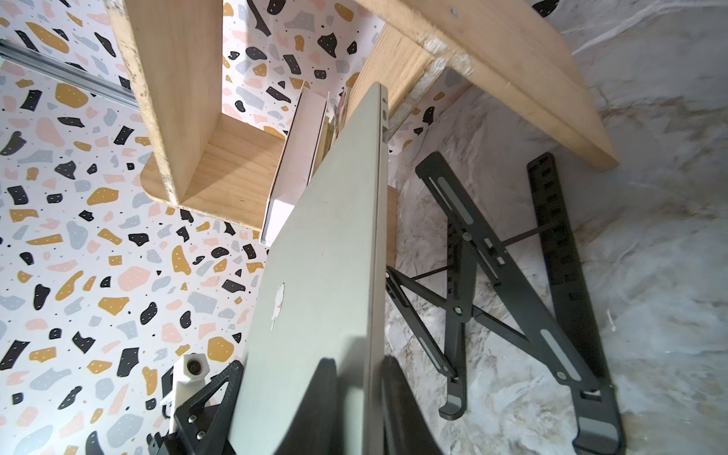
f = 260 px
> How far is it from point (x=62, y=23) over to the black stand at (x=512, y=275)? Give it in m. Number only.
0.937
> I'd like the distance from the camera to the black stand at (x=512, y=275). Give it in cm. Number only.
21.3
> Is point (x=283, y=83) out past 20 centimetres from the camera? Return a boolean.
true
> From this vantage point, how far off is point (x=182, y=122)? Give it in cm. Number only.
32.7
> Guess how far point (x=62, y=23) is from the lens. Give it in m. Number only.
0.541
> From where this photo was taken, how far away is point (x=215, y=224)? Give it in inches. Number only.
28.7
